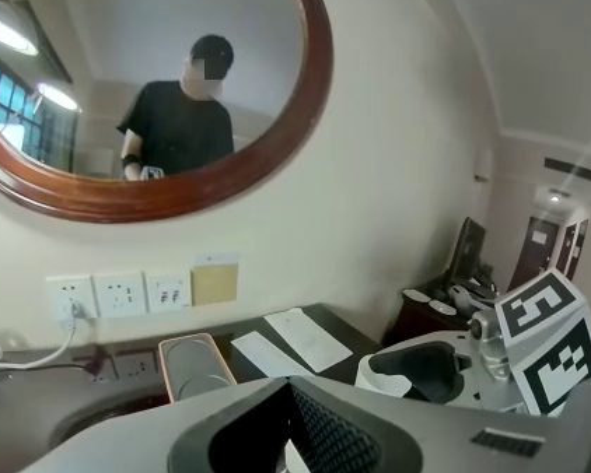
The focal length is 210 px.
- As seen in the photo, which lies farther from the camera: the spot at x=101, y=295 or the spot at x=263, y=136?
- the spot at x=263, y=136
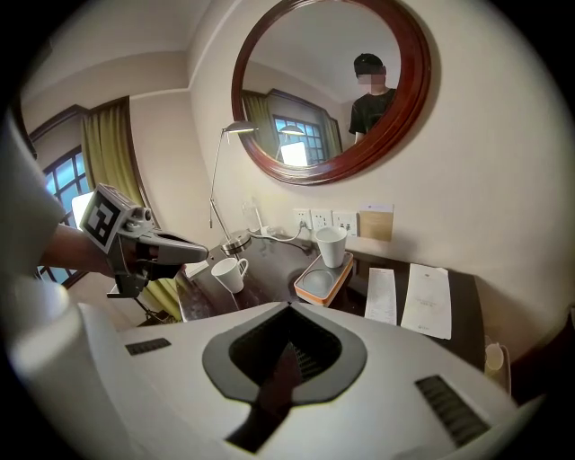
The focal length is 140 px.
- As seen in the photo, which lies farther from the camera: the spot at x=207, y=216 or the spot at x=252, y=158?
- the spot at x=207, y=216
